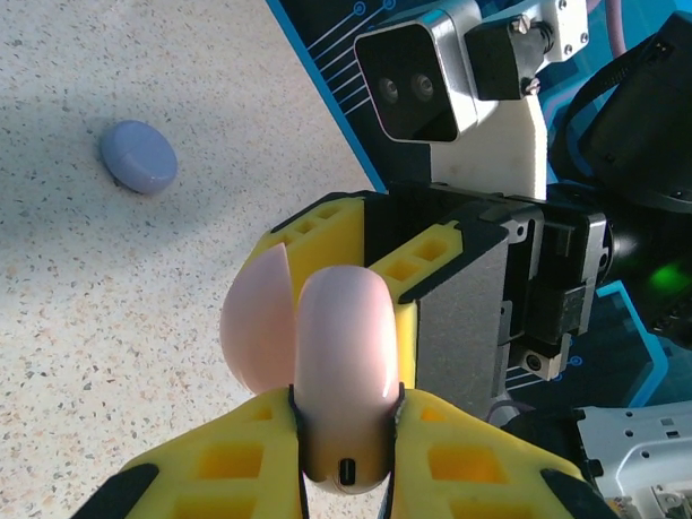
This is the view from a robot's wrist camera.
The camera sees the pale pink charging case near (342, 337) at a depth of 8.0 centimeters.
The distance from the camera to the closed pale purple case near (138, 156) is 27.5 centimeters.
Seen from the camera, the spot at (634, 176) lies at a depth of 17.5 centimeters.
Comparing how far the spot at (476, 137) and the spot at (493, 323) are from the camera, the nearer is the spot at (493, 323).
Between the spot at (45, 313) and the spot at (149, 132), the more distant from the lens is the spot at (149, 132).
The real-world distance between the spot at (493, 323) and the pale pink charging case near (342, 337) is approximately 6.5 centimeters.
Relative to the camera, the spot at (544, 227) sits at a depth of 14.4 centimeters.
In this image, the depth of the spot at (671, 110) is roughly 16.0 centimeters.
